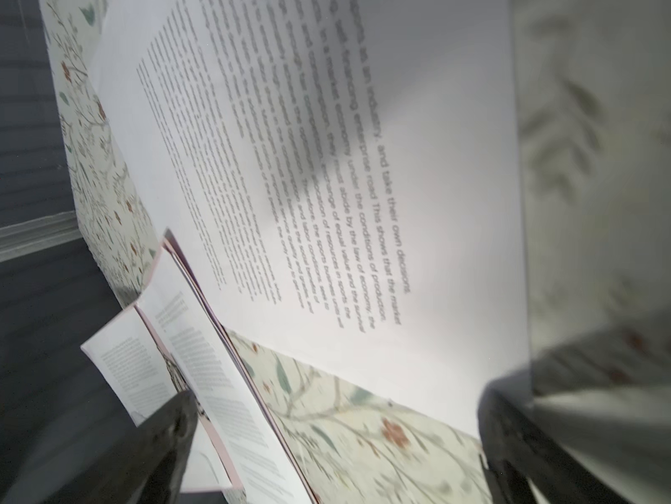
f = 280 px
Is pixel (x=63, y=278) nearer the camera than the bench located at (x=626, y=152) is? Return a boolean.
False
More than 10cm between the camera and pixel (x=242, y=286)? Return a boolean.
True
